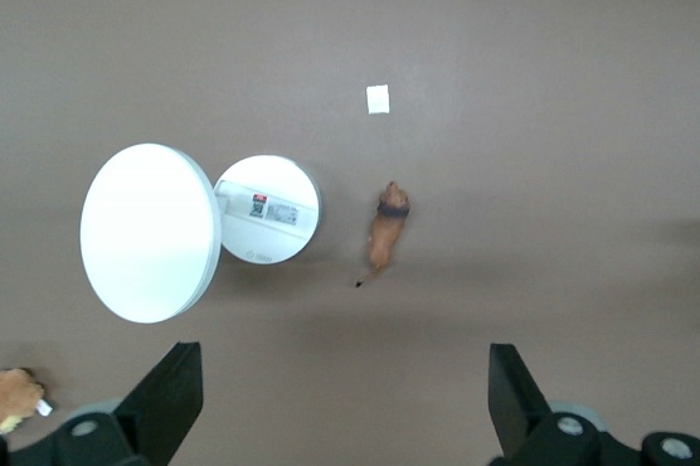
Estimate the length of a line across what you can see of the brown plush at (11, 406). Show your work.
Real size ≈ 6.6 cm
Edges: (11, 369), (11, 431)
Size in the image = 431 − 369 = 62 px
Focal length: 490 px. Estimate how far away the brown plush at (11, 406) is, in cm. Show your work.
Distance from the camera = focal length × real size ÷ size in the image = 490 × 6.6 ÷ 62 = 52.2 cm
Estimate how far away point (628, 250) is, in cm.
57.0
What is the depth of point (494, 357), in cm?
14.3
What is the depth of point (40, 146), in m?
0.559
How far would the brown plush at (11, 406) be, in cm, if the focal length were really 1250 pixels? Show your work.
Distance from the camera = focal length × real size ÷ size in the image = 1250 × 6.6 ÷ 62 = 133.1 cm
